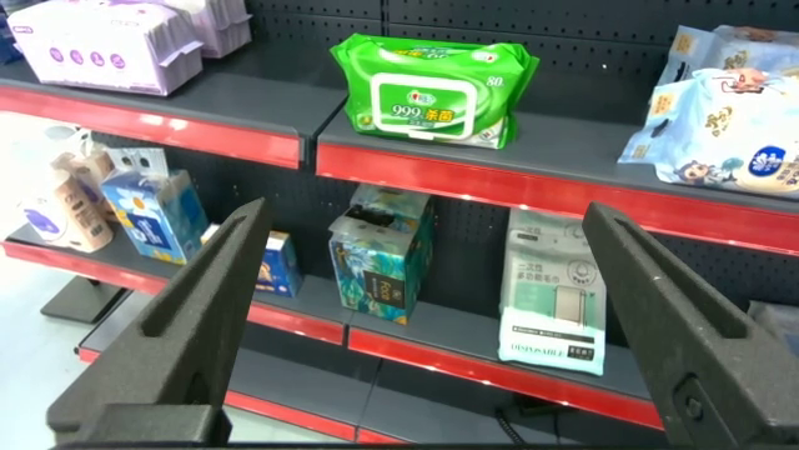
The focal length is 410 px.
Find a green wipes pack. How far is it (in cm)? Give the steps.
Location: (437, 91)
Opposite edges: (349, 86), (519, 97)
Span in pixels = sqrt((519 - 349)^2 + (97 - 86)^2) = 170 px
Actual span: about 18.6 cm
Distance = focal length * actual span / span in pixels = 410 * 18.6 / 170 = 44.9 cm
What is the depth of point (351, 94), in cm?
46.2
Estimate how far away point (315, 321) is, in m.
0.751
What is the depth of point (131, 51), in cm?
51.6
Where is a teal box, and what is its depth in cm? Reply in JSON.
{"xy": [156, 205], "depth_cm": 72.6}
